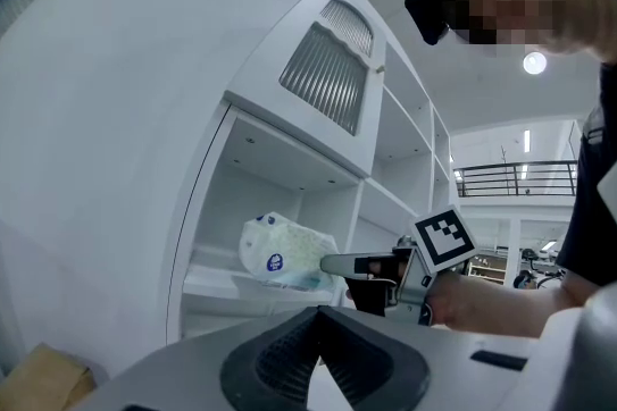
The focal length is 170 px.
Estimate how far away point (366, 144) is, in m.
0.334
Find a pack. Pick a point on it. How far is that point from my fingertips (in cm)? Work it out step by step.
Where the fingertips would meet: pixel (324, 296), depth ≈ 11.0 cm
Pack: pixel (283, 254), depth ≈ 21.3 cm
Ahead = object depth - fingertip depth = 21.3 - 11.0 = 10.3 cm
Right of the fingertips ≈ -4.5 cm
Down from the fingertips ≈ -0.6 cm
Distance = sqrt(ahead^2 + right^2 + down^2) = sqrt(10.3^2 + (-4.5)^2 + (-0.6)^2) = 11.3 cm
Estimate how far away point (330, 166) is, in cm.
30.5
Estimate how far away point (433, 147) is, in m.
0.622
